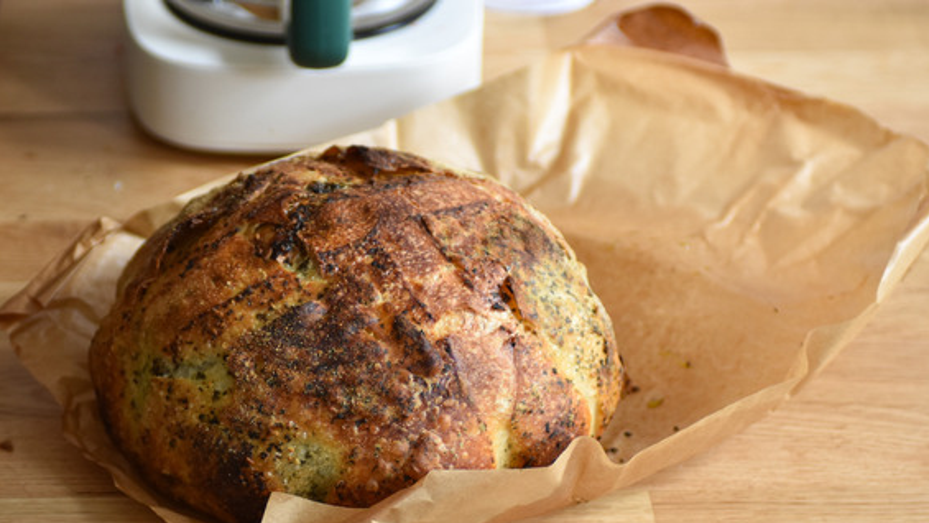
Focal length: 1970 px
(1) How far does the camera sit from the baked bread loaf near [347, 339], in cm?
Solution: approximately 80.4 centimeters
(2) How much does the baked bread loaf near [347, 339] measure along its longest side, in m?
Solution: approximately 0.215 meters
